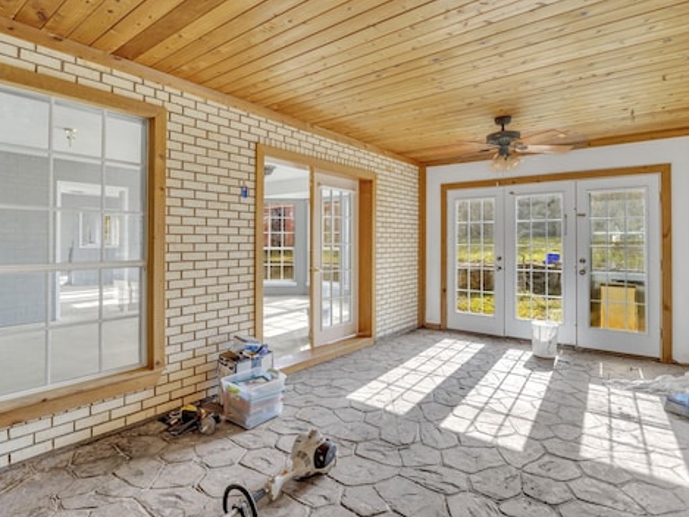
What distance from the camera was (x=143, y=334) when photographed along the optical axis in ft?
10.6

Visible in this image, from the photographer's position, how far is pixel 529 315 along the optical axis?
18.5 ft

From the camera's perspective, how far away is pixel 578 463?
262cm

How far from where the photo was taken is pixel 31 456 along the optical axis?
2.61 m

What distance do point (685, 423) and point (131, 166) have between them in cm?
451

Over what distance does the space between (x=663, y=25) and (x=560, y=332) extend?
376 centimetres

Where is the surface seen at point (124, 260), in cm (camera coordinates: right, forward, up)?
(-164, 316, -2)

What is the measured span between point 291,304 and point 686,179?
6679 millimetres

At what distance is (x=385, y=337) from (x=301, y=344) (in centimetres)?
118

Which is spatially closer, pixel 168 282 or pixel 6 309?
pixel 168 282

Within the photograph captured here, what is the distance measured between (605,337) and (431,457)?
3.54m

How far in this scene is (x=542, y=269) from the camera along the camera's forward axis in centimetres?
552

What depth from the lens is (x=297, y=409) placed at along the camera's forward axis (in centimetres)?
347

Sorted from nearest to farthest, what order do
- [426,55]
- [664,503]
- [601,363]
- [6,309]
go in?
[664,503], [426,55], [601,363], [6,309]

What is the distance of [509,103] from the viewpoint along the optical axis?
3883 mm

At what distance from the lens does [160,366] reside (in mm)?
3212

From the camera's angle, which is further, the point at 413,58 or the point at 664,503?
the point at 413,58

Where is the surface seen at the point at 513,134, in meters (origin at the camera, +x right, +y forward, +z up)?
(1.66, 4.19, 1.22)

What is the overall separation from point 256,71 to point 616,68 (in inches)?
105

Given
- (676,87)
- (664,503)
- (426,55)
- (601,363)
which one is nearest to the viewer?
(664,503)

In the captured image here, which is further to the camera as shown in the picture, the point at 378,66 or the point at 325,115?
the point at 325,115

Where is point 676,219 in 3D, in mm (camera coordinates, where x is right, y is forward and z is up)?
(3649, 4700, 430)

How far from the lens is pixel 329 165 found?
4.89 metres
